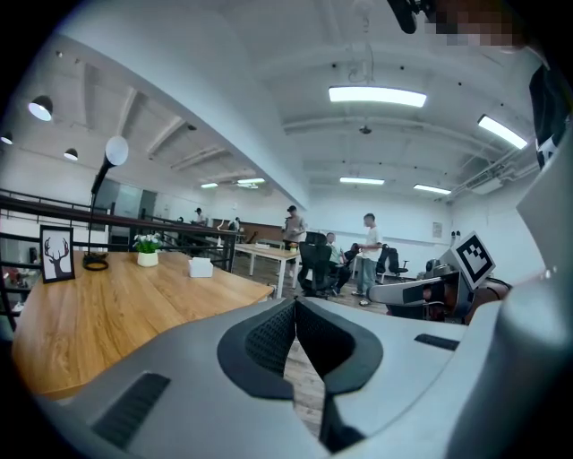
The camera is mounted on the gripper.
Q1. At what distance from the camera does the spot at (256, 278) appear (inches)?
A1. 113.6 inches

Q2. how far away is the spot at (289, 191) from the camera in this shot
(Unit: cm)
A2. 350.8 centimetres

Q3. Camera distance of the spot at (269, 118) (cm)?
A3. 217.8 centimetres

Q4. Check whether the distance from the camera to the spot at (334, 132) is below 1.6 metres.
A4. no

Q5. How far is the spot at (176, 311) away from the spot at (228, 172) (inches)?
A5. 236.2 inches

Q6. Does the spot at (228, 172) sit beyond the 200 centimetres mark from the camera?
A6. yes

